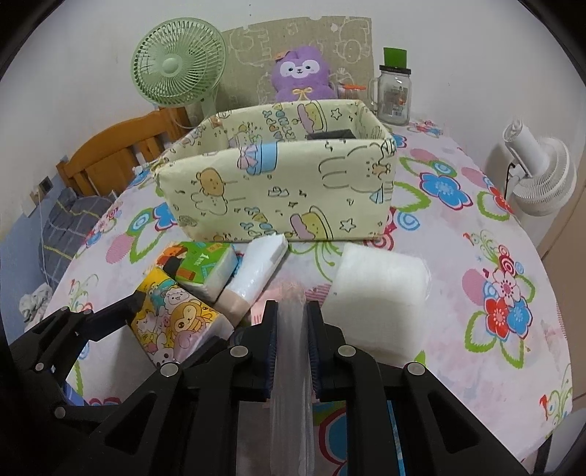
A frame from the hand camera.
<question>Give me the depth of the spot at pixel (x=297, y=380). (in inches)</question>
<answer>about 3.8 inches</answer>
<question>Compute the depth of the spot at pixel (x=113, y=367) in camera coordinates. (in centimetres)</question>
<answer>about 14.2 centimetres</answer>
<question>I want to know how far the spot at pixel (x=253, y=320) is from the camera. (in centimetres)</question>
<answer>about 15.8 centimetres</answer>
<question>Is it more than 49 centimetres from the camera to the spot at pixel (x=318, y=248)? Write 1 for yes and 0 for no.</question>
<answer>0</answer>
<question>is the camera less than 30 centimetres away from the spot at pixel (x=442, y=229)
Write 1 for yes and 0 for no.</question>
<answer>1</answer>
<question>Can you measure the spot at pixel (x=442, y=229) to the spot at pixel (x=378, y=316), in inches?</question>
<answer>about 5.7 inches</answer>
